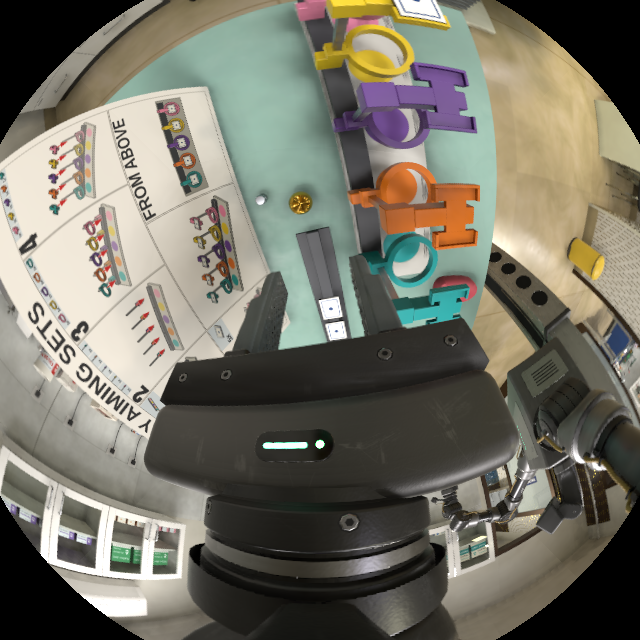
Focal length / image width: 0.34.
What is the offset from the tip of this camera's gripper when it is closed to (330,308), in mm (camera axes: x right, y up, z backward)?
(20, -11, -222)

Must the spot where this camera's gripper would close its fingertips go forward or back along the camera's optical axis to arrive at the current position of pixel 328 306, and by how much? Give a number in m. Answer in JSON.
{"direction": "forward", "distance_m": 0.219}

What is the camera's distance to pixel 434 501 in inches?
26.45

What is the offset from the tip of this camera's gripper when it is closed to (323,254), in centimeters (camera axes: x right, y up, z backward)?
(0.7, 6.5, -16.2)

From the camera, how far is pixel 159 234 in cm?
17.8

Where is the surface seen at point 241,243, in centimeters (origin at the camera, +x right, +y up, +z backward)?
(-10.8, 10.5, -27.8)

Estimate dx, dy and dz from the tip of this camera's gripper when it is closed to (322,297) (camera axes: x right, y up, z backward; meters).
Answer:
(0.006, 0.008, -0.223)

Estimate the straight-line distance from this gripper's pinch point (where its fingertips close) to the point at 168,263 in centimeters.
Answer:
17.3

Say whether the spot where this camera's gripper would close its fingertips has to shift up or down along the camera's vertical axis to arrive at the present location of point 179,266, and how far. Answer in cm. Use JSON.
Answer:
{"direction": "up", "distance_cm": 3.0}

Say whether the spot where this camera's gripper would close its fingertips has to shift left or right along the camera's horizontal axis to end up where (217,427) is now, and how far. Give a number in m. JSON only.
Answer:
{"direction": "left", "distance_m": 0.026}

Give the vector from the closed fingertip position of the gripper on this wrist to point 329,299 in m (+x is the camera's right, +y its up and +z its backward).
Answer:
(0.018, 0.003, -0.210)

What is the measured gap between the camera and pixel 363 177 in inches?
8.75

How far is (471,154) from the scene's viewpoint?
0.203 metres

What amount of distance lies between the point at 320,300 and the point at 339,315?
46mm

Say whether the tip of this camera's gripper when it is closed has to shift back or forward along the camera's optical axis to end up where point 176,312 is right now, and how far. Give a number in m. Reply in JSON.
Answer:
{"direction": "forward", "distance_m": 0.066}

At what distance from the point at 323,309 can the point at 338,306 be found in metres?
0.026

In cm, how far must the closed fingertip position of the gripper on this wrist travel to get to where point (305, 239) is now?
17.9

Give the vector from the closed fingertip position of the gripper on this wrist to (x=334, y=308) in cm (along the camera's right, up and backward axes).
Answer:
(2.7, -1.1, -22.2)

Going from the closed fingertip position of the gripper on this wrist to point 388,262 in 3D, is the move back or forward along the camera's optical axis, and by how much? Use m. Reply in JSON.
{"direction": "forward", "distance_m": 0.102}

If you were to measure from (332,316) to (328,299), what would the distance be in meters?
0.037
